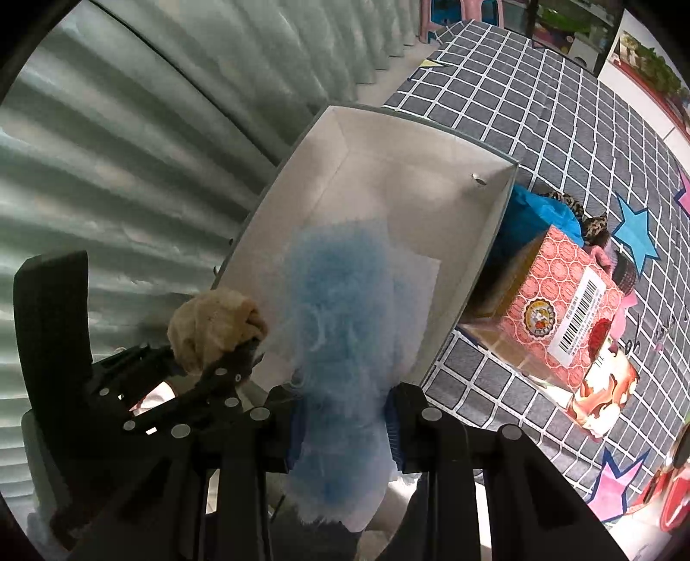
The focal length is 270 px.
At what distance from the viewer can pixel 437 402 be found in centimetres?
26.1

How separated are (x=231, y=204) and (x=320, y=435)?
913mm

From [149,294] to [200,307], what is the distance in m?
0.811

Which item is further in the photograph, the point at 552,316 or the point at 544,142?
the point at 544,142

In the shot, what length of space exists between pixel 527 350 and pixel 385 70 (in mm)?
1377

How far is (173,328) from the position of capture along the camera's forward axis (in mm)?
146

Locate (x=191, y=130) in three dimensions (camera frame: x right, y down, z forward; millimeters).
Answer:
(-423, -445, 529)

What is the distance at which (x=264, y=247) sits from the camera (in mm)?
273

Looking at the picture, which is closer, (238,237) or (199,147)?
(238,237)

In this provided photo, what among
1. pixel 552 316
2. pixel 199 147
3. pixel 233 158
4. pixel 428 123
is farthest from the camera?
pixel 233 158

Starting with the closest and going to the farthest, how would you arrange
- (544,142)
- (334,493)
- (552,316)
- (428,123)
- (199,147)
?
(334,493)
(552,316)
(428,123)
(544,142)
(199,147)

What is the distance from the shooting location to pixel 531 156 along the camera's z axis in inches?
10.24

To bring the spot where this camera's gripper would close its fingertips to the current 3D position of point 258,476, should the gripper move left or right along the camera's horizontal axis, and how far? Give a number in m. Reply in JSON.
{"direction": "left", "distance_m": 0.023}

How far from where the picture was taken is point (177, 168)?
56.5 cm

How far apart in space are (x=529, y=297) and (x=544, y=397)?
0.684 feet

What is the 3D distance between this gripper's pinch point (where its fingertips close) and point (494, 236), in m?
0.147

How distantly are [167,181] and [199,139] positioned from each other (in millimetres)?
146

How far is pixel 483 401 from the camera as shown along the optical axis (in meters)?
0.251

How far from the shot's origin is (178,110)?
452mm

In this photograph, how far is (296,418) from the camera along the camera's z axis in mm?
83

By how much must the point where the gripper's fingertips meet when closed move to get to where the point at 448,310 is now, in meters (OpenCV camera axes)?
(0.099, -0.021, 0.121)

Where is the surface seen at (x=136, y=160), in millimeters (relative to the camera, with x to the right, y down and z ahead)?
(-521, -331, 437)

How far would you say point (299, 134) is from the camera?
0.849m

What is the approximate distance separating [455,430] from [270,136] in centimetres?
90.2

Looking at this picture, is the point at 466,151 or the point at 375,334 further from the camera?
the point at 466,151

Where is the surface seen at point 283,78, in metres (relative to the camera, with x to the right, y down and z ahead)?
(-0.192, -0.652, 0.590)

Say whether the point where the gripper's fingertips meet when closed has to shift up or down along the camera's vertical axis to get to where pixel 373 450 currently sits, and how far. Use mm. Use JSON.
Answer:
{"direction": "down", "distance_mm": 27}
